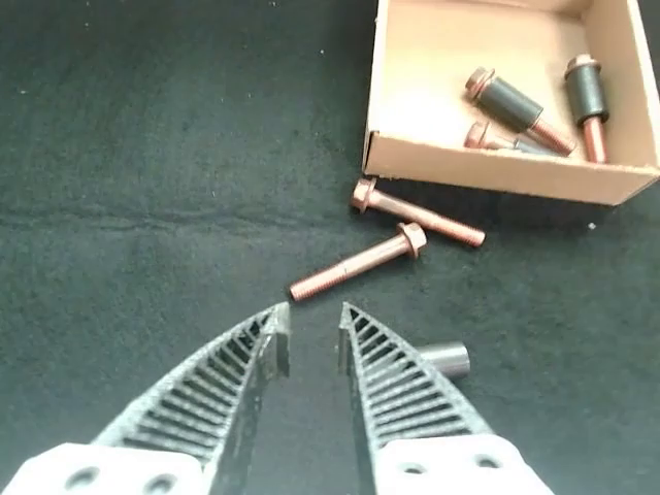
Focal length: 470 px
Is the distance from the camera to the point at (206,179) smaller than the distance from the camera to the loose sleeve at pixel (442,359)? Write 1 for yes and 0 for no. Answer: 0
How far do you reckon the point at (440,120) is from the loose sleeve at pixel (442,359)? Answer: roughly 130mm
dist the point at (206,179) to the point at (22,256)? Answer: About 96mm.
how about the point at (360,411), is it farther than 40mm from the camera
Write 1 for yes and 0 for no. Answer: 1
The point at (217,216): less than 340mm from camera? Write 1 for yes and 0 for no. Answer: 1
If I'm looking through this camera, how far away is the point at (440,120)? Answer: Around 259mm.
Estimate how far the point at (217,216) lies from the point at (360,411) in the physical scene. Answer: ~171mm
